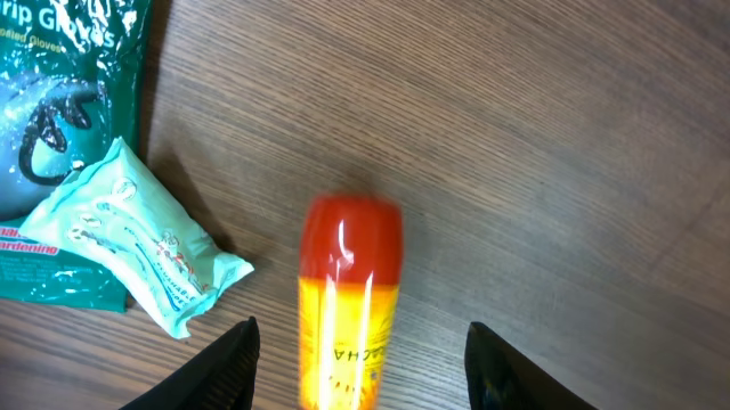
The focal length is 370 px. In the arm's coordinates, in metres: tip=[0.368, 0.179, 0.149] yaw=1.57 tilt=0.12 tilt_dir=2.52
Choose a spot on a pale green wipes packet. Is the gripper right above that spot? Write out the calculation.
Pale green wipes packet: at (110, 216)
Spot straight below the gripper: (348, 202)
Error right in the picture ≈ -0.134 m
Error up in the picture ≈ -0.010 m
Picture right, in the arm's axes = (cos(yaw), sin(yaw)) = (cos(1.57), sin(1.57)) = (0.001, 1.000)
Picture up, in the arm's axes = (-sin(yaw), cos(yaw)) = (-1.000, 0.001)
Move = error right × picture right + error up × picture up = -0.134 × (0.001, 1.000) + (-0.010) × (-1.000, 0.001) = (0.010, -0.134) m
Target = tip + move = (0.368, 0.179) + (0.010, -0.134) = (0.378, 0.045) m
Length of the move = √(0.010² + (-0.134)²) = 0.134 m
Lined up (within 0.02 m)? 0.134 ≥ 0.02, so no
